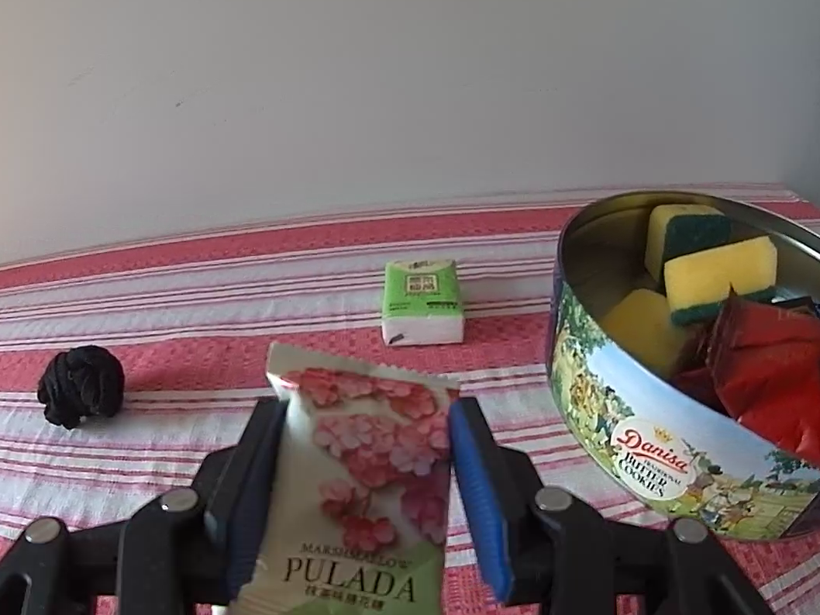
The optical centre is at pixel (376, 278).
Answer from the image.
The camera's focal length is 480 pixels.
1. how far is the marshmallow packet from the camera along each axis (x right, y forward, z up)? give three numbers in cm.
(-0.3, 10.3, -4.6)
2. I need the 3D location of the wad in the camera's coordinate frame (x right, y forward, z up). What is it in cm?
(-16.4, 23.2, -5.4)
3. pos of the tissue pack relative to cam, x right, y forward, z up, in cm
(3.1, 28.3, -0.8)
